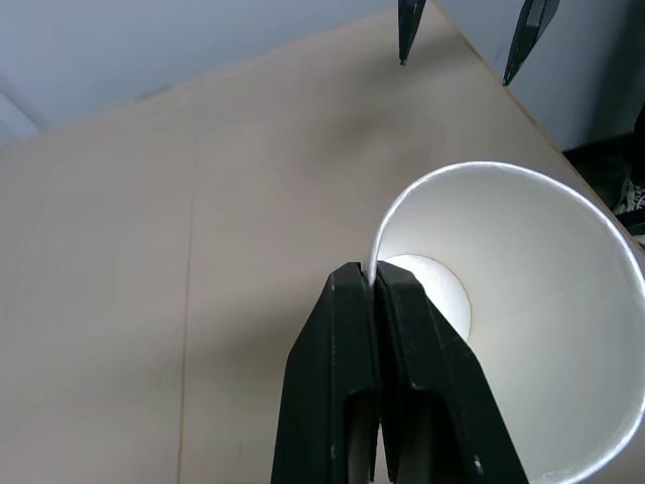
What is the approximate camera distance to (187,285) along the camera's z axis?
1.296 ft

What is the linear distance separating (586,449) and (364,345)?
0.054 m

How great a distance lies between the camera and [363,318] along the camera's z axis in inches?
2.71

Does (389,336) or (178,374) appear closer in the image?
(389,336)

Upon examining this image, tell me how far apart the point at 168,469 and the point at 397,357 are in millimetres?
316

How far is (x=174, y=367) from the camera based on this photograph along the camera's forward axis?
348 mm

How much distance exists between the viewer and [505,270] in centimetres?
12.9

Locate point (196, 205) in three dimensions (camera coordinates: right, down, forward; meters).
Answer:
(-0.147, -0.045, 0.458)

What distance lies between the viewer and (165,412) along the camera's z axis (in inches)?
12.92

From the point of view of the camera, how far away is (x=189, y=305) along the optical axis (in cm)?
38.2

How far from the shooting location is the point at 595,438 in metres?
0.079

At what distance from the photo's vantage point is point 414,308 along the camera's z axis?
0.231ft

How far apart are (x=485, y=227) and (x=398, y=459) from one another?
0.249 feet

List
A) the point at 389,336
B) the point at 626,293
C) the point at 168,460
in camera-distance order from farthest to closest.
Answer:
the point at 168,460 > the point at 626,293 > the point at 389,336

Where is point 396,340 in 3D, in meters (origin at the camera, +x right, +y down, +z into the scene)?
(0.012, 0.016, 0.065)

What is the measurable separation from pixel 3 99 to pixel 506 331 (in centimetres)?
100.4

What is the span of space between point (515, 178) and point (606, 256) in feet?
0.092

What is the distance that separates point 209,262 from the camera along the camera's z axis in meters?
0.405

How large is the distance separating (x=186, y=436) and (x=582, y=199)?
324mm

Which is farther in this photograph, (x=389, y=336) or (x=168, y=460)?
(x=168, y=460)

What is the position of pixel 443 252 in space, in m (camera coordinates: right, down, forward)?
(0.043, 0.003, 0.142)

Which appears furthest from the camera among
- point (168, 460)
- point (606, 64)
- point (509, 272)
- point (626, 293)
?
point (606, 64)

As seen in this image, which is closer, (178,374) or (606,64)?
(178,374)
